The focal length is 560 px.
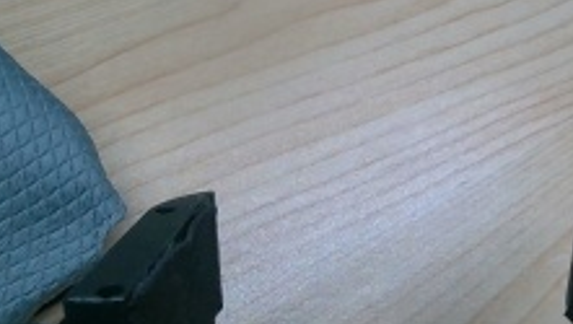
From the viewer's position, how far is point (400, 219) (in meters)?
0.131

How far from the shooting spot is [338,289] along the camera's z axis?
121 mm

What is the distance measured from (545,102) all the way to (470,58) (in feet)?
0.083

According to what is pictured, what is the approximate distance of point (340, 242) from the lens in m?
0.127

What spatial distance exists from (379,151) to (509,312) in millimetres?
50

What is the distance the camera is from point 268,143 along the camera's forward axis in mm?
144

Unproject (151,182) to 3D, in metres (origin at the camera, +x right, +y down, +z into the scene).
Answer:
(-0.032, 0.005, 0.137)

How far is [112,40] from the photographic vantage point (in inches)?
6.54

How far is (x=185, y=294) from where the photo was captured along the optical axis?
81mm

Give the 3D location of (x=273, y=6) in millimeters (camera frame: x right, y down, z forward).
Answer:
(-3, -47, 175)

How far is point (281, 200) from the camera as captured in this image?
134 mm

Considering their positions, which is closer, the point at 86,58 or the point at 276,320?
the point at 276,320

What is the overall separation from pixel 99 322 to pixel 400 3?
143mm

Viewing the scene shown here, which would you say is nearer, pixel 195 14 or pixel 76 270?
pixel 76 270

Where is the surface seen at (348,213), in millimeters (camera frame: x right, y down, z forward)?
(15, 12, 132)

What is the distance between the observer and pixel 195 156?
0.466 feet

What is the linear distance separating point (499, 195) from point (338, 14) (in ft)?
0.248

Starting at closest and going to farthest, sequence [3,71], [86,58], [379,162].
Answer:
[3,71] < [379,162] < [86,58]

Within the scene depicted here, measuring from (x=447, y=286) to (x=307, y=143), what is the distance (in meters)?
0.050

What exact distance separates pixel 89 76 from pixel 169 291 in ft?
0.324

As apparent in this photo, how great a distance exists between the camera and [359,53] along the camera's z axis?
6.44 inches

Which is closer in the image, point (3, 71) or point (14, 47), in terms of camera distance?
point (3, 71)

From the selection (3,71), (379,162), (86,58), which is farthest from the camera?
(86,58)
